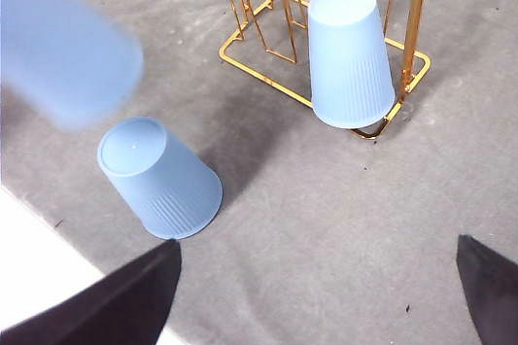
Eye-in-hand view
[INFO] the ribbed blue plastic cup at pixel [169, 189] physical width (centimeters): 7
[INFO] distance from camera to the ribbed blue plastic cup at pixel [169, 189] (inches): 14
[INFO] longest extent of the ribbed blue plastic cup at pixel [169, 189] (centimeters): 13
